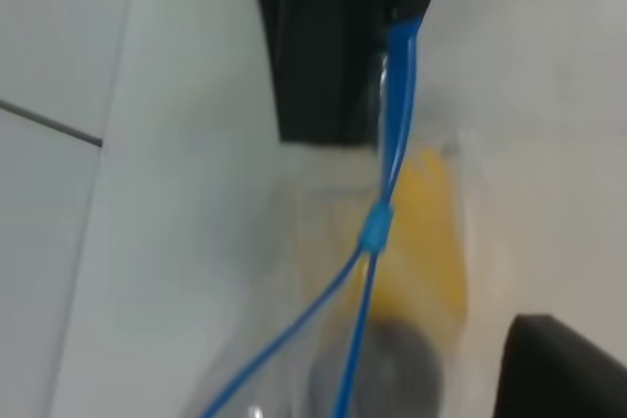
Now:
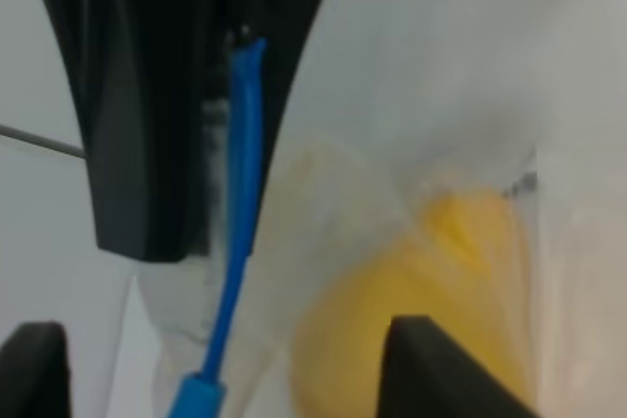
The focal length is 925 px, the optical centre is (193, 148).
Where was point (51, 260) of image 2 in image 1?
[37, 141]
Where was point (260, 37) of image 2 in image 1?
moved
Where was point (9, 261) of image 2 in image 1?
[2, 139]
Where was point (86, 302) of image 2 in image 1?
[65, 181]
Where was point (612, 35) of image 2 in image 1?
out of view
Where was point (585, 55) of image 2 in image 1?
out of view
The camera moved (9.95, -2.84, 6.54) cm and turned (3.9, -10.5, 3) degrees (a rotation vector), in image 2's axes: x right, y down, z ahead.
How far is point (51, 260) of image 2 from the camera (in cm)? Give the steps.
In image 1: (37, 141)
Lens distortion: small
Corrected for the turn = (37, 141) rotated by (-3.9, 10.5, -3) degrees = (209, 208)
Parallax in x = 209 - 51 = 158 px
Pixels from centre = 209 - 193 = 16 px
Depth = (focal length * move right - pixels from centre * move ahead) / parallax = (925 * 9.95 - 16 * 6.54) / 158 = (9203.75 - 104.64) / 158 = 9099.11 / 158 = 57.6 cm
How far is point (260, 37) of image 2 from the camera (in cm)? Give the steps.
In image 1: it moved, so can't triangulate
Estimated depth ~ 15.5 cm
